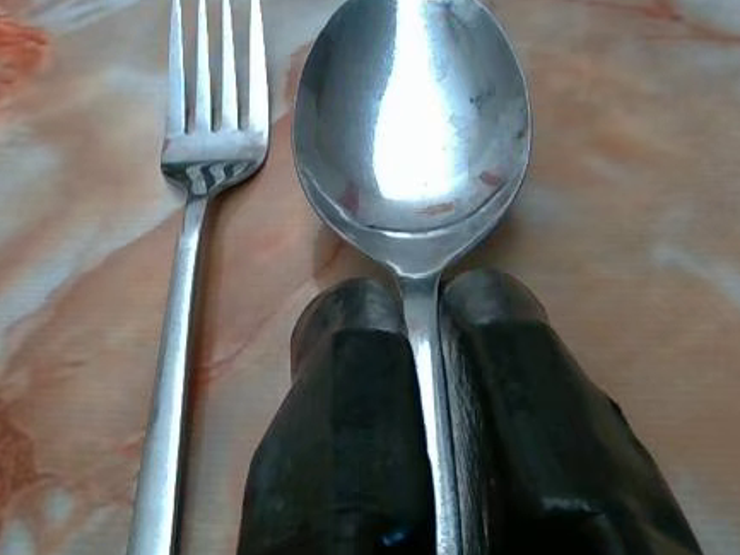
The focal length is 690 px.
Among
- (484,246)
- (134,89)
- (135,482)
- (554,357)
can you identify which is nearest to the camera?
(554,357)

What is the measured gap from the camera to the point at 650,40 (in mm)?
170

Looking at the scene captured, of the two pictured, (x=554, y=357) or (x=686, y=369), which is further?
(x=686, y=369)

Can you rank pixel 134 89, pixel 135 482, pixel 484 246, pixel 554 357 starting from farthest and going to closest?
pixel 134 89
pixel 484 246
pixel 135 482
pixel 554 357

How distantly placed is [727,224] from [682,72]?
4.5 cm

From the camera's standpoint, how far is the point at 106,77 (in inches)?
6.84

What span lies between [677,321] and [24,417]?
0.382 feet

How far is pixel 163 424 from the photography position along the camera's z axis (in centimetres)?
11.2

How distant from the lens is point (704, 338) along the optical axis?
0.398ft

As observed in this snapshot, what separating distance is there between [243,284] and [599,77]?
0.310ft

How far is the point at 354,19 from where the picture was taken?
0.426 ft

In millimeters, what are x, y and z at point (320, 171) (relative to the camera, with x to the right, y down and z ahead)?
(-9, -20, 129)

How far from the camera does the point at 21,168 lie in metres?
0.156

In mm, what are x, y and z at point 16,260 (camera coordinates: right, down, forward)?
(-74, -4, 139)

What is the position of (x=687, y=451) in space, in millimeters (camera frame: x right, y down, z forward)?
(49, 27, 110)

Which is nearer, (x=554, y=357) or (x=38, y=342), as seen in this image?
(x=554, y=357)

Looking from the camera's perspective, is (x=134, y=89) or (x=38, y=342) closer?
(x=38, y=342)

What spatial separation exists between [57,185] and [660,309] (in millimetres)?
128

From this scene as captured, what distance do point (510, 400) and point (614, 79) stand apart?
115 mm

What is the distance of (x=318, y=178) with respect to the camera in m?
0.129

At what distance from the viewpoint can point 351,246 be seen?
132 mm

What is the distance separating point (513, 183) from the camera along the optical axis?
12.6cm

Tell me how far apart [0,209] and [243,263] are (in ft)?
0.200
